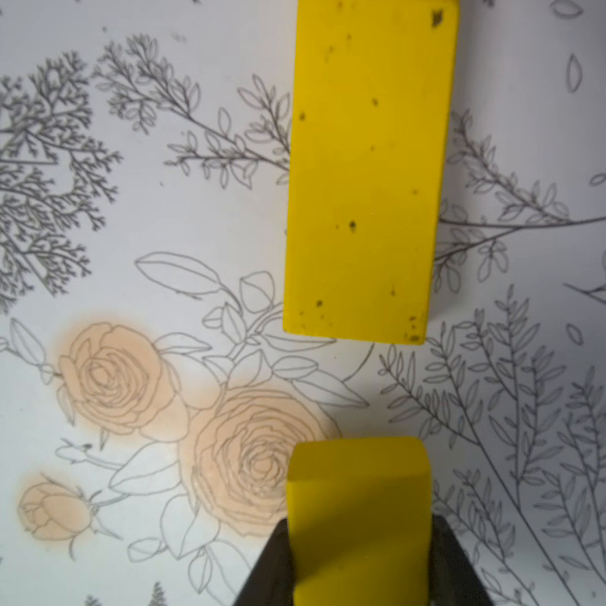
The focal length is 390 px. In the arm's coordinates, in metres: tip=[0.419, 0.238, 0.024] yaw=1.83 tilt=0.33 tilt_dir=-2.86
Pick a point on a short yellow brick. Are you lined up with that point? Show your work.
Short yellow brick: at (358, 544)
Where the gripper would land: (359, 540)
Offset right in the picture ≈ 0.000 m
Offset up in the picture ≈ 0.007 m
Picture right, in the arm's axes = (cos(yaw), sin(yaw)) = (cos(1.83), sin(1.83)) = (-0.256, 0.967)
Picture up, in the arm's axes = (-sin(yaw), cos(yaw)) = (-0.967, -0.256)
Move = offset right × picture right + offset up × picture up = 0.000 × (-0.256, 0.967) + 0.007 × (-0.967, -0.256) = (-0.007, -0.002) m
Goal = tip + move = (0.419, 0.238) + (-0.007, -0.002) = (0.412, 0.236) m
Distance to move = √((-0.007)² + (-0.002)²) = 0.007 m
Lined up (within 0.02 m)? 0.007 < 0.02, so yes
